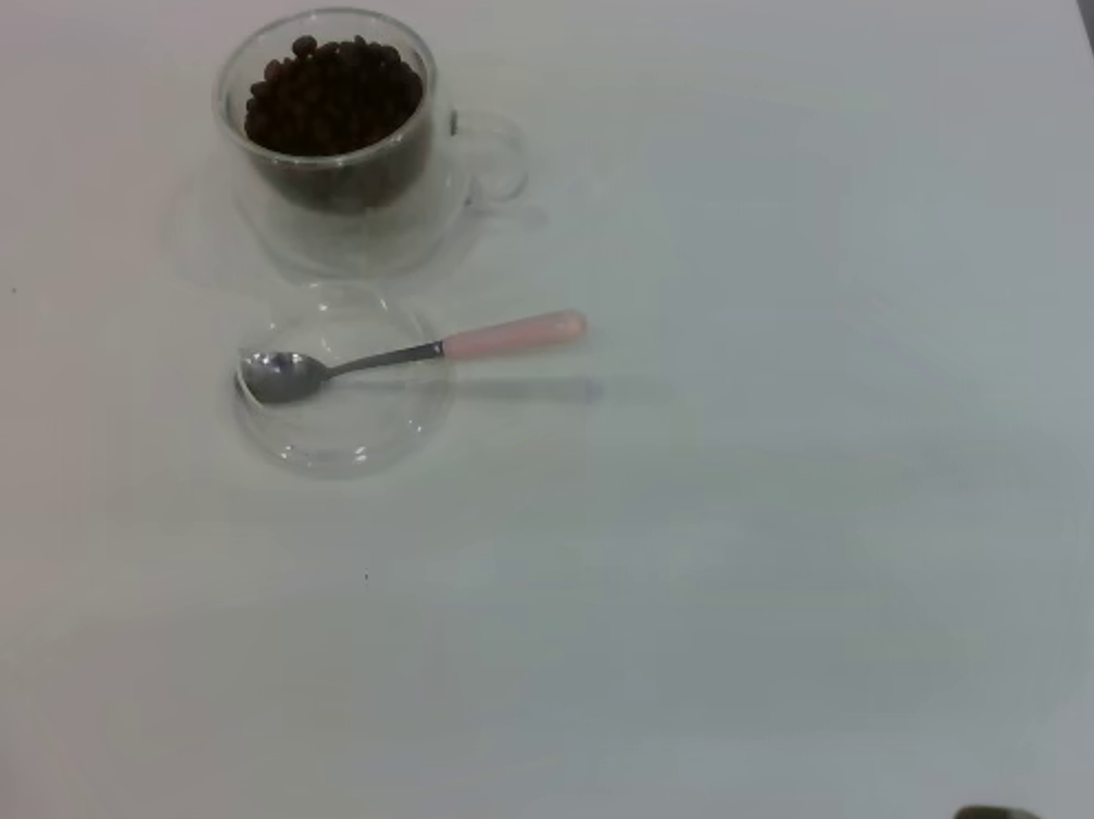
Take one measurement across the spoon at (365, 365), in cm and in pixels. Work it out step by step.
Actual span: about 13.8 cm
Opposite edges: (243, 382), (579, 336)
Apparent span = sqrt((579 - 243)^2 + (382 - 336)^2) = 339 px
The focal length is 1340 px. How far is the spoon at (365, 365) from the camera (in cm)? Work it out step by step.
Depth = focal length * actual span / apparent span = 1340 * 13.8 / 339 = 54.5 cm
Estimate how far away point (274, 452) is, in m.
0.538
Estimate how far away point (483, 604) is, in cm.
50.9
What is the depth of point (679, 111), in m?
0.633
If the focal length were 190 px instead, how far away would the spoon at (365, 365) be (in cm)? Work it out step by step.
Depth = focal length * actual span / apparent span = 190 * 13.8 / 339 = 7.7 cm
